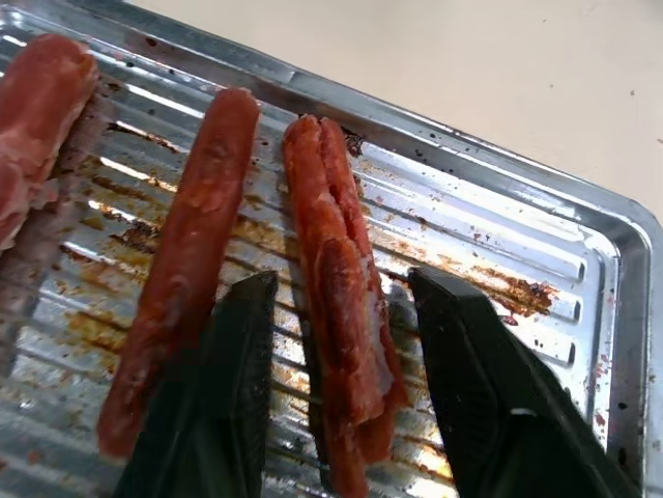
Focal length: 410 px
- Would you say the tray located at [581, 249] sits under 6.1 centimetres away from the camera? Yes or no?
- no
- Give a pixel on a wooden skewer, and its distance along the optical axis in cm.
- wooden skewer not found
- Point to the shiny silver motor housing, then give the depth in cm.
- can't see any shiny silver motor housing
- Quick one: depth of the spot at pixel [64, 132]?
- 10.5 centimetres
